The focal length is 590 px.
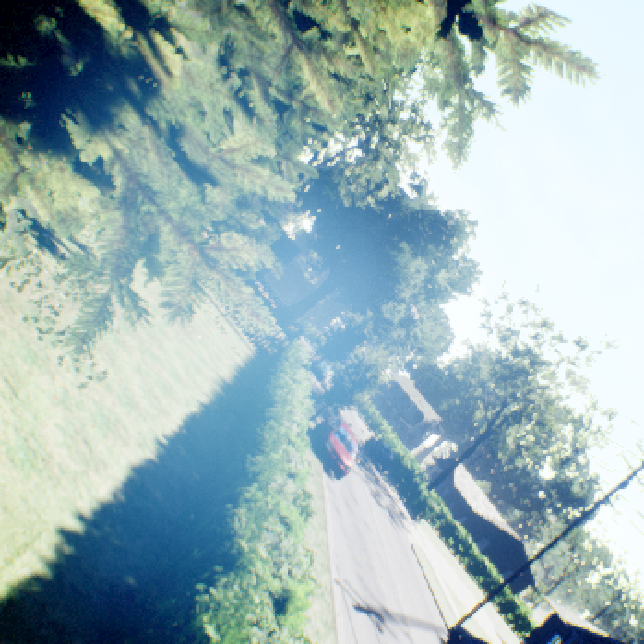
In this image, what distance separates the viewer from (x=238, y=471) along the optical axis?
32.9 ft

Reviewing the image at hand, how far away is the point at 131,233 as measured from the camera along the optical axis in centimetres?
459

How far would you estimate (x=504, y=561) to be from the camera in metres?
67.3

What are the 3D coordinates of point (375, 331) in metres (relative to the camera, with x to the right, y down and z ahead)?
(7.64, 1.17, 79.37)

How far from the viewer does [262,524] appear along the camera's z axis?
696cm

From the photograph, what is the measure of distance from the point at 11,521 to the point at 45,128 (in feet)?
13.6

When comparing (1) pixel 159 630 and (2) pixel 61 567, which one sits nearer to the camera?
(1) pixel 159 630

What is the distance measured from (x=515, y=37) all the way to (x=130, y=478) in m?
8.06

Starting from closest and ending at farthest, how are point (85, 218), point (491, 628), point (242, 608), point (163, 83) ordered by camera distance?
point (163, 83)
point (85, 218)
point (242, 608)
point (491, 628)

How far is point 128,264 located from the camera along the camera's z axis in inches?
180

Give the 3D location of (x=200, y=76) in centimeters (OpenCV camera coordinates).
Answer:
(-74, -156, 385)

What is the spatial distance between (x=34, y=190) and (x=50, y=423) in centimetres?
481

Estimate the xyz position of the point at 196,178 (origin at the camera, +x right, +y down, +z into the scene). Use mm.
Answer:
(-906, -1086, 4588)

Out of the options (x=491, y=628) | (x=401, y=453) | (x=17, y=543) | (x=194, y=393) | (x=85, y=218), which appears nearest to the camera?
(x=85, y=218)

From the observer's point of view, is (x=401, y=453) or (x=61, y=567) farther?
(x=401, y=453)

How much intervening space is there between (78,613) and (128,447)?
3.94 m

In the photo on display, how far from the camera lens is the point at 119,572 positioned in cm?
752

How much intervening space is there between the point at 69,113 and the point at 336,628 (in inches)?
448

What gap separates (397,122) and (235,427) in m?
44.9

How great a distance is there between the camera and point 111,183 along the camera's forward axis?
6228 mm

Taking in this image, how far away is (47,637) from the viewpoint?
5851 mm

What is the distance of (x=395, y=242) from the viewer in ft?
228

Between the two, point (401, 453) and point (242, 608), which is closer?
point (242, 608)
